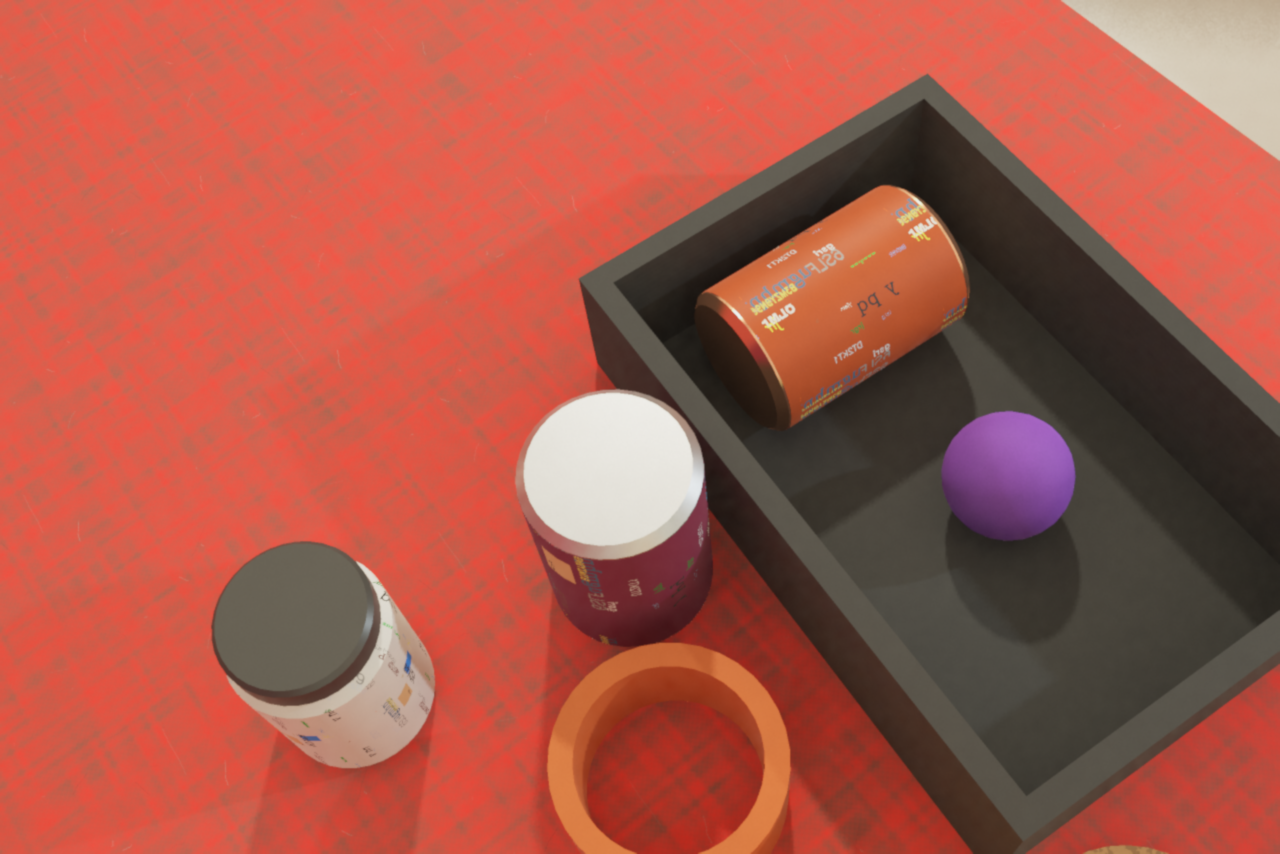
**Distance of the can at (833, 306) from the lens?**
About 59.1 cm.

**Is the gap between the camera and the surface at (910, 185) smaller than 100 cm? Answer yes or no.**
Yes.

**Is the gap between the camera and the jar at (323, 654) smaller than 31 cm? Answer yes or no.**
No.

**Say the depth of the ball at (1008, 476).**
About 56.4 cm.

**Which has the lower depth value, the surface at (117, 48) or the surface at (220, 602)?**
The surface at (220, 602).

